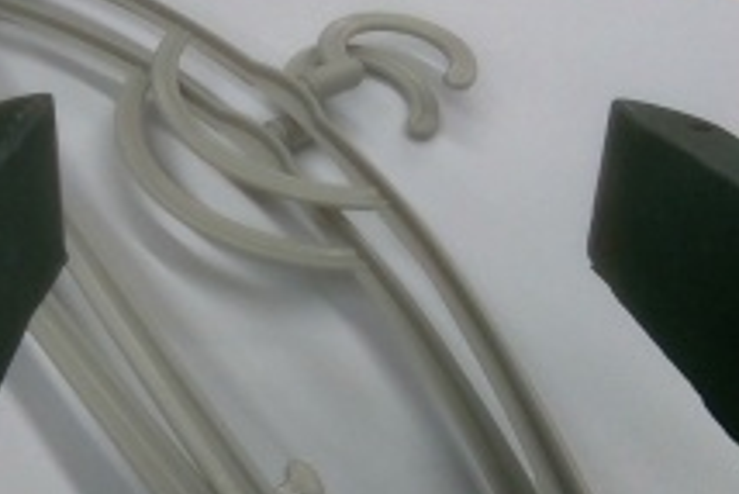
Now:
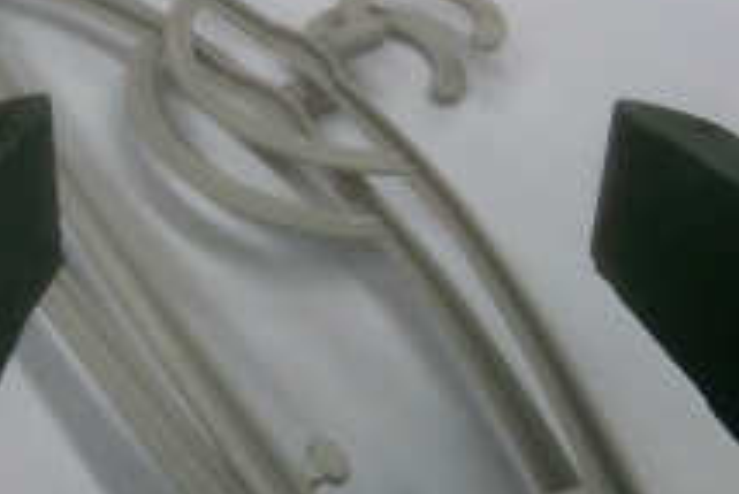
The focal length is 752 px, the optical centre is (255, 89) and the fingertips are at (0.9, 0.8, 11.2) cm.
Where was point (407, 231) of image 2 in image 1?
[381, 264]
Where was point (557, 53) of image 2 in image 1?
[527, 91]
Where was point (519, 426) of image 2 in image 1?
[485, 450]
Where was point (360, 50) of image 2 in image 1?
[339, 88]
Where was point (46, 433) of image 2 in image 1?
[36, 457]
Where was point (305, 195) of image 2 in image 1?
[286, 228]
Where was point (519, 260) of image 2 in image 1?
[486, 291]
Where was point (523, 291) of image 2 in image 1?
[488, 321]
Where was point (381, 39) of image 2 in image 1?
[359, 77]
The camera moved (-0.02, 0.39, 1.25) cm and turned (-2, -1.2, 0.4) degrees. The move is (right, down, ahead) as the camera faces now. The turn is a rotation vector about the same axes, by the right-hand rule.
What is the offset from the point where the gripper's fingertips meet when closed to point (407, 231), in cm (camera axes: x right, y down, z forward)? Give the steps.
In image 1: (381, 264)
Lens distortion: small, but there's too little parallax to triangulate reliably
Depth ~ 22.0 cm
Right of the camera = (x - centre x) * depth / focal length = (407 - 255) * 22.0 / 752 = 4.4 cm
Down from the camera = (y - centre y) * depth / focal length = (231 - 89) * 22.0 / 752 = 4.2 cm
Offset = (right, down, depth) - fingertips = (4.4, 4.2, 22.0) - (0.9, 0.8, 11.2) = (3.5, 3.4, 10.8) cm
Is that point where the fingertips would close? no
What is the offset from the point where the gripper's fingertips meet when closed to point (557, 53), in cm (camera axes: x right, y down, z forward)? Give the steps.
In image 1: (527, 91)
Lens distortion: small
Without the rotation = (527, 91) rotated by (2, 1.2, -0.4) degrees = (545, 63)
Disparity in x = 545 - 557 = -12 px
Pixels from centre = 545 - 255 = 290 px
Depth = (focal length * move right - pixels from centre * move ahead) / disparity = (752 * (-0.02) - 290 * 1.25) / (-12) = (-15.04 - 362.5) / (-12) = -377.54 / (-12) = 31.5 cm
Right of the camera = (x - centre x) * depth / focal length = (557 - 255) * 31.5 / 752 = 12.7 cm
Down from the camera = (y - centre y) * depth / focal length = (53 - 89) * 31.5 / 752 = -1.5 cm
Offset = (right, down, depth) - fingertips = (12.7, -1.5, 31.5) - (0.9, 0.8, 11.2) = (11.8, -2.3, 20.3) cm
Is that point where the fingertips would close? no
